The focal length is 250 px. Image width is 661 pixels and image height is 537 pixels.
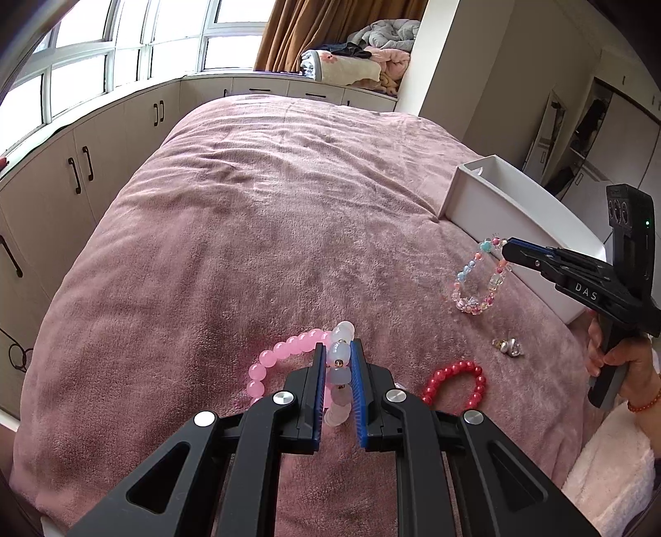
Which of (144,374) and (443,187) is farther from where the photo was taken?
(443,187)

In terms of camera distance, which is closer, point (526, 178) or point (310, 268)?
point (310, 268)

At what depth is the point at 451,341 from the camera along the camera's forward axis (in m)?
0.21

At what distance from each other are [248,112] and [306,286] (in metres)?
0.51

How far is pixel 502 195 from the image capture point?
0.27 m

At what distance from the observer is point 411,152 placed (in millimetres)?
514

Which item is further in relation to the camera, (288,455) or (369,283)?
(369,283)

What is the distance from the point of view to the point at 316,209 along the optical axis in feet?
0.92

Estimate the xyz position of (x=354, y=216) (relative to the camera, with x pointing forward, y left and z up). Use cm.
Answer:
(29.2, -2.5, 8.1)

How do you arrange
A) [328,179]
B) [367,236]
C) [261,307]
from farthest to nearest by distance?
[328,179], [367,236], [261,307]

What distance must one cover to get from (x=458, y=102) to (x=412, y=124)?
37.40 inches

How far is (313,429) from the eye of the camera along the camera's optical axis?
0.07 m

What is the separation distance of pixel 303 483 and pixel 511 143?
2318mm

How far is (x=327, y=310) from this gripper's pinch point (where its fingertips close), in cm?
7.6

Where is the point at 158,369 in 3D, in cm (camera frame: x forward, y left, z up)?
(13.3, 11.6, -5.6)

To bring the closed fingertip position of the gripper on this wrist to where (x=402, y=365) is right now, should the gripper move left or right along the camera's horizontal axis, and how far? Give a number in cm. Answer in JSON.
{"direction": "right", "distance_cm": 5.6}

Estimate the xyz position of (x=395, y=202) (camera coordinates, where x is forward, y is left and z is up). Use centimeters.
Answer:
(34.7, -9.1, 12.1)

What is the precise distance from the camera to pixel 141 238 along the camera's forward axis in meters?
0.19

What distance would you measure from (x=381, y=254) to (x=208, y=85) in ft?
5.40

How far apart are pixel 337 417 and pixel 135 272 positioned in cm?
19.8

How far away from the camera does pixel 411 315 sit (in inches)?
8.73

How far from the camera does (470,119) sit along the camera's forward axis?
1196 mm

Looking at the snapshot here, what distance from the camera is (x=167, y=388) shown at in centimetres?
12.8

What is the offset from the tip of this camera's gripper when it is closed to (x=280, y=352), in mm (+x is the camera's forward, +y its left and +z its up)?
(33, 35, -10)

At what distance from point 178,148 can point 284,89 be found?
132.7 centimetres

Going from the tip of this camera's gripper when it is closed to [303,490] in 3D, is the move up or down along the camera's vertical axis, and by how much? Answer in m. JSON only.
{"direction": "down", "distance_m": 0.091}

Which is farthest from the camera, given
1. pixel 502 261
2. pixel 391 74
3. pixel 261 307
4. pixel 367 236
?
pixel 391 74
